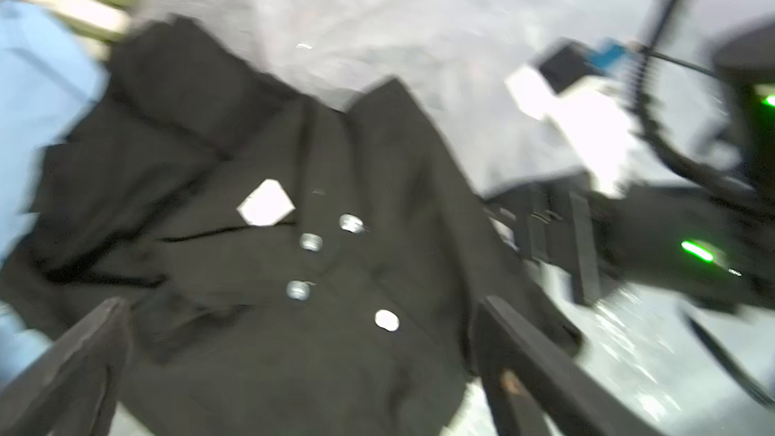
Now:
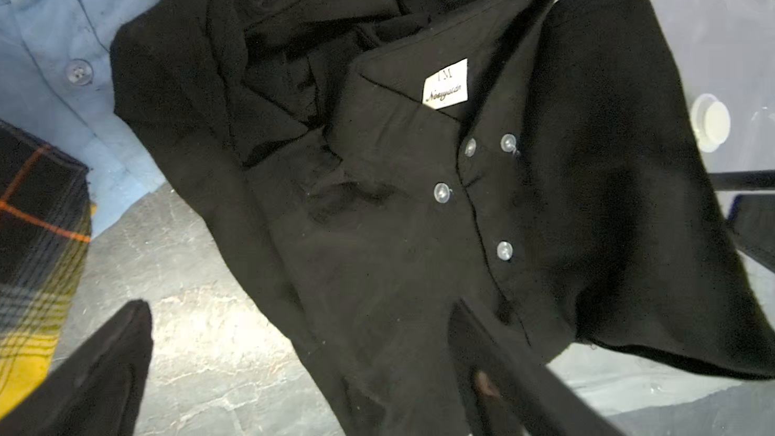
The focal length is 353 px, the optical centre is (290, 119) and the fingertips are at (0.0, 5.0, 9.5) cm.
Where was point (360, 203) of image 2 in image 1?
[207, 332]
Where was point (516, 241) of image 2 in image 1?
[391, 305]
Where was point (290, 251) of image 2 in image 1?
[145, 398]
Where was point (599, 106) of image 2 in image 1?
[407, 167]
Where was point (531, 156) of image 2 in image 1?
[373, 226]
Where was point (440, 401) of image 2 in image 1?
out of view
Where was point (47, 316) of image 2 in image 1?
out of view
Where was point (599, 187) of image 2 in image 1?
[428, 232]
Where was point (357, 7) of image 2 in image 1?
[177, 179]
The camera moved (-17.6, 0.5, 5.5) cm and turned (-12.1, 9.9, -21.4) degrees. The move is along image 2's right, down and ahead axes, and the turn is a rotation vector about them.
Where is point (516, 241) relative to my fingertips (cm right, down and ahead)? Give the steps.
Match in image 1: (391, 305)
Lens distortion: small
With the camera's turn undone = (391, 305) rotated by (12.1, -9.9, 21.4) degrees = (269, 227)
Parallax in x = 269 - 516 = -247 px
Pixels from centre = 269 - 290 = -21 px
Depth = (focal length * move right - pixels from centre * move ahead) / parallax = (353 * (-17.6) - (-21) * 5.5) / (-247) = (-6212.8 - (-115.5)) / (-247) = -6097.3 / (-247) = 24.7 cm
Right of the camera ~ 15.8 cm
Down from the camera ~ 8.0 cm
From the fingertips = (right, down, depth) - fingertips = (15.8, 8.0, 24.7) - (0.0, 5.0, 9.5) = (15.8, 3.0, 15.2) cm
If I closed now, would that point be between the fingertips? no
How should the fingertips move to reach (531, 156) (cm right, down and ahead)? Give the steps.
Match in image 1: (373, 226)
Lens distortion: small
With the camera's turn undone = (373, 226) rotated by (12.1, -9.9, 21.4) degrees = (281, 159)
Parallax in x = 281 - 531 = -250 px
Pixels from centre = 281 - 290 = -9 px
Depth = (focal length * move right - pixels from centre * move ahead) / parallax = (353 * (-17.6) - (-9) * 5.5) / (-250) = (-6212.8 - (-49.5)) / (-250) = -6163.3 / (-250) = 24.7 cm
Right of the camera ~ 16.9 cm
Down from the camera ~ 2.4 cm
From the fingertips = (right, down, depth) - fingertips = (16.9, 2.4, 24.7) - (0.0, 5.0, 9.5) = (16.9, -2.6, 15.2) cm
If I closed now, would that point be between the fingertips? no
